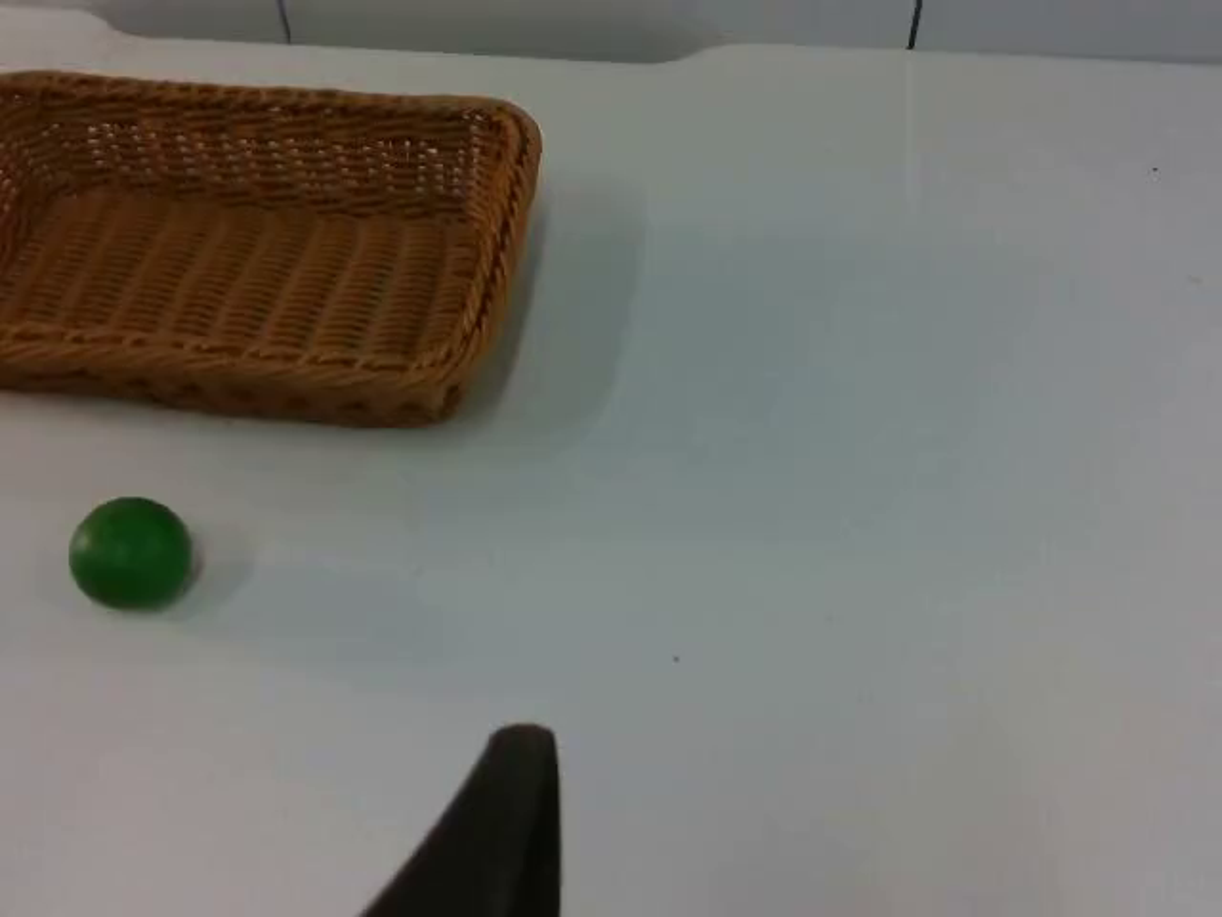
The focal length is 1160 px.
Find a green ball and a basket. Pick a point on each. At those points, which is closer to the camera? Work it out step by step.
Green ball: pixel (128, 554), depth ≈ 44.8 cm
Basket: pixel (256, 253), depth ≈ 59.5 cm
Compare the depths: 44.8 < 59.5
Answer: green ball
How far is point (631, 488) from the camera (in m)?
0.505
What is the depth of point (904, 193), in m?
0.639
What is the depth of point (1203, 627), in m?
0.452
